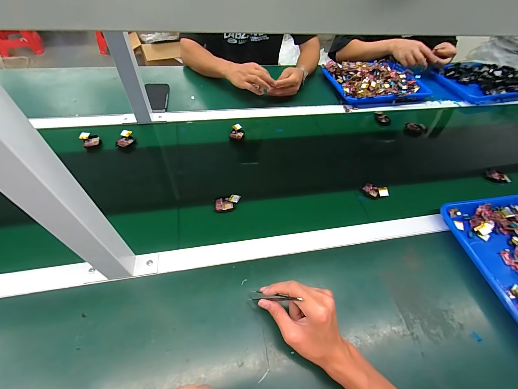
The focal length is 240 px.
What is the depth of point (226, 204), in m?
0.52
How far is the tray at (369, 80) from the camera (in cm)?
88.6
